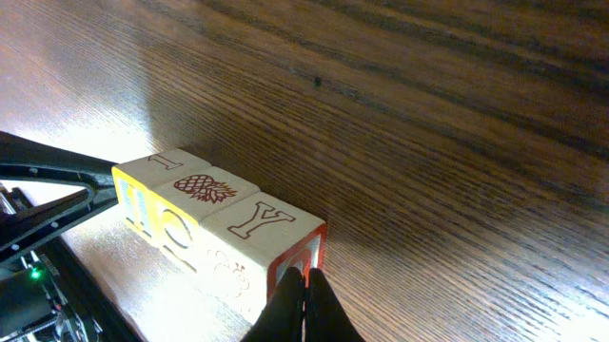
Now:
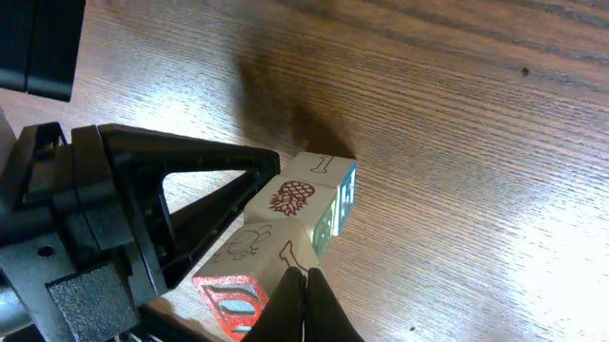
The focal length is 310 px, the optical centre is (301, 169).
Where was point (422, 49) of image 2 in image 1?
[228, 49]
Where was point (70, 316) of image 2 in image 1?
out of view
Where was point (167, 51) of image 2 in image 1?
[76, 43]
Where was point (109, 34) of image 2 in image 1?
[45, 25]
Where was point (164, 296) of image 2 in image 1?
[110, 281]
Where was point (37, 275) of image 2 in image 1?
out of view
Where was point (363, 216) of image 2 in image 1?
hidden
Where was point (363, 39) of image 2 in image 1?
[185, 36]
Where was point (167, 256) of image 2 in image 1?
moved
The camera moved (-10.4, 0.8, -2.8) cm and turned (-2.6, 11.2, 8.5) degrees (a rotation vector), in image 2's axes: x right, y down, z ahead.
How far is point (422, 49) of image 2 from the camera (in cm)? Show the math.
Match in image 1: (228, 49)
Lens distortion: small
Corrected for the turn = (228, 49) rotated by (2.6, -11.2, -8.5) degrees = (138, 41)
Parallax in x = 138 - 422 = -284 px
Pixels from centre = 138 - 301 = -163 px
Depth = (focal length · move right - pixels from centre · move ahead) / parallax = (310 · (-10.4) - (-163) · (-2.8)) / (-284) = (-3224 - 456.4) / (-284) = -3680.4 / (-284) = 13.0 cm
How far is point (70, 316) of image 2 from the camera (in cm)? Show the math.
Match in image 1: out of view, so can't triangulate
Depth ≈ 8.7 cm
